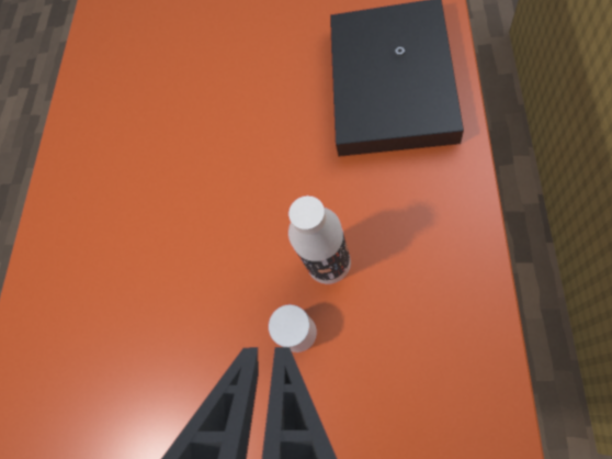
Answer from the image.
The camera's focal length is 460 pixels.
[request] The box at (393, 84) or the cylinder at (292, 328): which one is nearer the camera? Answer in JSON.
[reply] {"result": "cylinder"}
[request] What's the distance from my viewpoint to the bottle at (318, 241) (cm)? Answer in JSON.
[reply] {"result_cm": 40.4}
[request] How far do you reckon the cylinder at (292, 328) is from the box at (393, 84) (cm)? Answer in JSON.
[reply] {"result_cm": 31.3}
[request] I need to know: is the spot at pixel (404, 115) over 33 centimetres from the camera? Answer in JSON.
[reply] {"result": true}
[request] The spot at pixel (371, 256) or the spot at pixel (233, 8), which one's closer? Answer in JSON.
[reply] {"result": "spot at pixel (371, 256)"}
